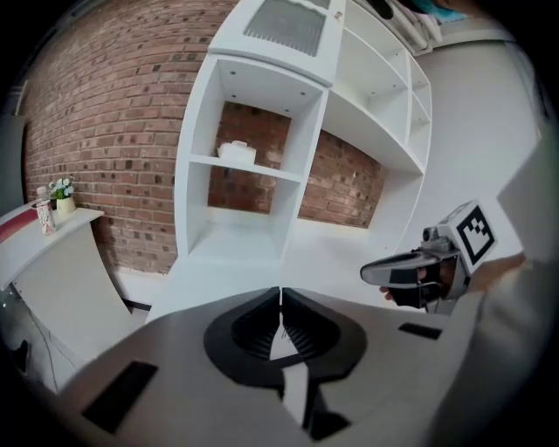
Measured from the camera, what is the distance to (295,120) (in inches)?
15.30

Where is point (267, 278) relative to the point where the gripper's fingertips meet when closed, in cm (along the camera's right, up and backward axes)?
(-3.8, -9.0, -21.3)

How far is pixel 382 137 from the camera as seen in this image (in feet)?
1.225

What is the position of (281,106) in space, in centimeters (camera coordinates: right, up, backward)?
(0.7, 39.1, -35.5)

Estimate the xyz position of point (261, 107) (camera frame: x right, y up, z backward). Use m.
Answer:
(-0.065, 0.420, -0.388)

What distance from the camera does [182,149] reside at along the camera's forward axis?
214mm

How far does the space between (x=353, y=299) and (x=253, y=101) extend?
0.687 metres

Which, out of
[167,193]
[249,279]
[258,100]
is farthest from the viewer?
[167,193]

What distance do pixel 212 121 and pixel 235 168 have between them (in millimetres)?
241

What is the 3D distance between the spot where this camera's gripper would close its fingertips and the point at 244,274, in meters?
0.240

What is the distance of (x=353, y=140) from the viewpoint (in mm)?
504

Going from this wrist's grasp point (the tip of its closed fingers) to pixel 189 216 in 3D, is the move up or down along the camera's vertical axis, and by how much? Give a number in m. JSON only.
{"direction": "up", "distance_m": 0.071}

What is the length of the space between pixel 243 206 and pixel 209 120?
391 millimetres

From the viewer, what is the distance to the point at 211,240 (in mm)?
395

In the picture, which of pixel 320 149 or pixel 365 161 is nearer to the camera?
pixel 320 149

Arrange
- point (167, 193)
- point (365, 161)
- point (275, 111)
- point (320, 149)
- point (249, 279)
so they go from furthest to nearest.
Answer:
point (365, 161) → point (320, 149) → point (167, 193) → point (275, 111) → point (249, 279)

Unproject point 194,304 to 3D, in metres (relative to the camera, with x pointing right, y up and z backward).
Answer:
(-0.161, -0.154, -0.201)

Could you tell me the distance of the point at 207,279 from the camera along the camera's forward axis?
26.6 centimetres

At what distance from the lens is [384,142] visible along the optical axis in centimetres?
40.0

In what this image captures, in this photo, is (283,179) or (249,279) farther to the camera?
(283,179)

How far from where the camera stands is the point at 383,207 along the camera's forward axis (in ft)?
2.414

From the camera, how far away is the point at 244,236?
479mm

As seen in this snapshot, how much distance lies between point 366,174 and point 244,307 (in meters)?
0.982

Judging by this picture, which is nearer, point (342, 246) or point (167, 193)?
point (167, 193)

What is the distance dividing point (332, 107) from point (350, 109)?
0.057m

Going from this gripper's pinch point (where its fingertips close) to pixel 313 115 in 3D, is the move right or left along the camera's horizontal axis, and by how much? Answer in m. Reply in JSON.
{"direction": "right", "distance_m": 0.078}

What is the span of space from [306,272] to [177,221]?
0.373 metres
